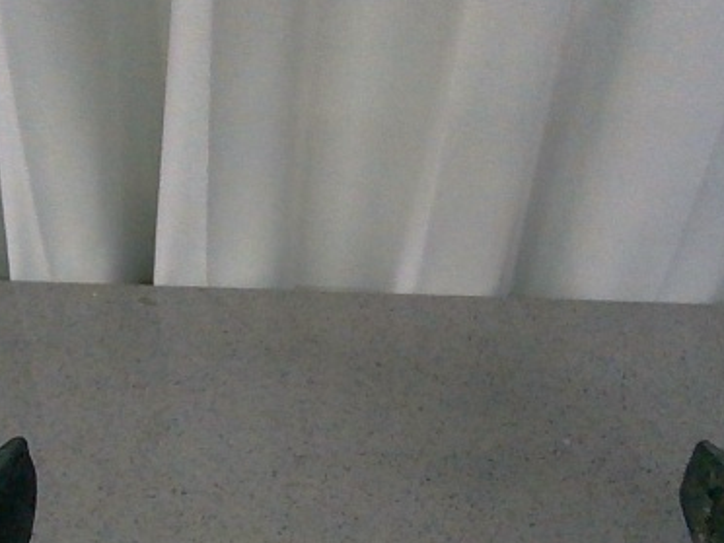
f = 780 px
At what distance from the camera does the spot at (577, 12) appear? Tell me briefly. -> 22.8 inches or so.
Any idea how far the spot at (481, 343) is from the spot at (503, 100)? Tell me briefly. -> About 7.4 inches.
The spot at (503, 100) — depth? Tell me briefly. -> 23.5 inches from the camera.
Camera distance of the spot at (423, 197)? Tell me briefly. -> Depth: 25.3 inches.
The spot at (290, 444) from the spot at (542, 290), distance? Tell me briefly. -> approx 12.3 inches
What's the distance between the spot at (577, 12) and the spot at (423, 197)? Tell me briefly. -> Around 6.8 inches.
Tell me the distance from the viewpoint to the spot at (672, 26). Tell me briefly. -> Approximately 22.6 inches.
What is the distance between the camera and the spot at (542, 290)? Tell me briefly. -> About 28.2 inches.
